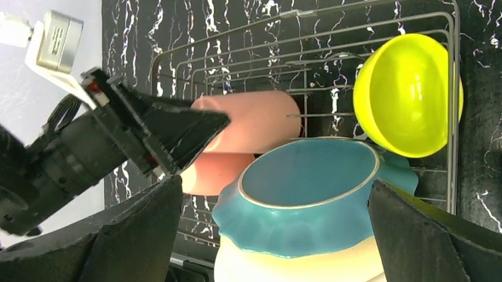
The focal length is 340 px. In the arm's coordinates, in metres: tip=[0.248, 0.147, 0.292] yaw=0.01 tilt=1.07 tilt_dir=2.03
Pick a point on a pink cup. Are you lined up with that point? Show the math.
Pink cup: at (260, 128)
Going straight down, the gripper lands at: (430, 165)
Error right in the image ≈ -0.167 m
Error up in the image ≈ 0.045 m
Image right, in the arm's axes = (cos(yaw), sin(yaw)) = (cos(0.01), sin(0.01)) = (1.000, 0.010)
Image up, in the arm's axes = (-sin(yaw), cos(yaw)) = (-0.010, 1.000)
Move = error right · image right + error up · image up = -0.167 · (1.000, 0.010) + 0.045 · (-0.010, 1.000) = (-0.167, 0.043) m
New position = tip + move = (0.248, 0.147) + (-0.167, 0.043) = (0.081, 0.190) m
Length of the move = √((-0.167)² + 0.043²) = 0.172 m
Lined up (within 0.02 m)? 0.172 ≥ 0.02, so no
